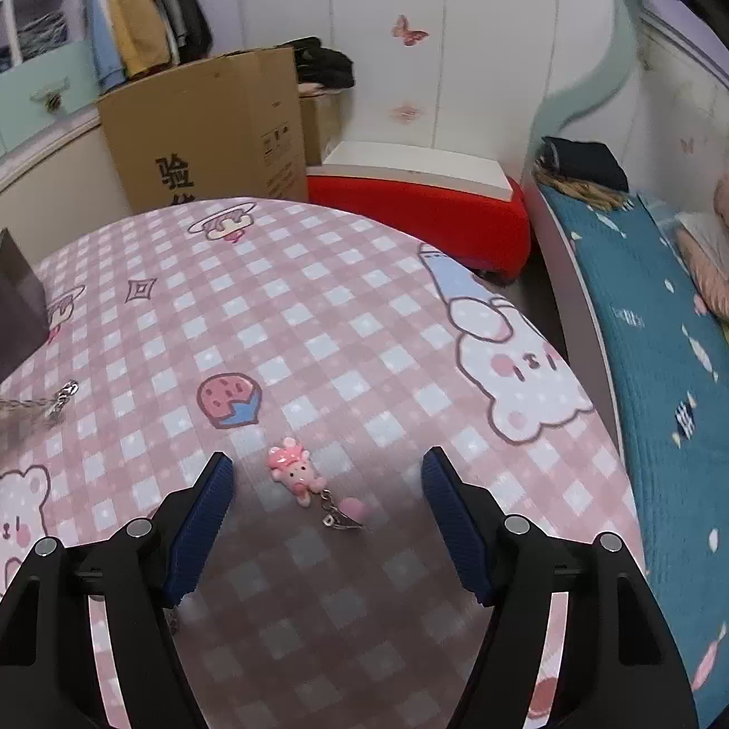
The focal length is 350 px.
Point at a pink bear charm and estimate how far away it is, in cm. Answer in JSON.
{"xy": [291, 466], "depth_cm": 12.3}
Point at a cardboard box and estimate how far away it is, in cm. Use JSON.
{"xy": [213, 127], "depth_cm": 59.0}
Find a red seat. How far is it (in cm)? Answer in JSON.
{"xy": [481, 231], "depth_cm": 100.1}
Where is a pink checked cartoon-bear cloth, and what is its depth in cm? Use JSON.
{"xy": [235, 327], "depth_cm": 16.8}
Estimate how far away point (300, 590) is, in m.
0.100
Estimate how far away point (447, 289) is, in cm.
17.3
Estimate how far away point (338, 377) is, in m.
0.147
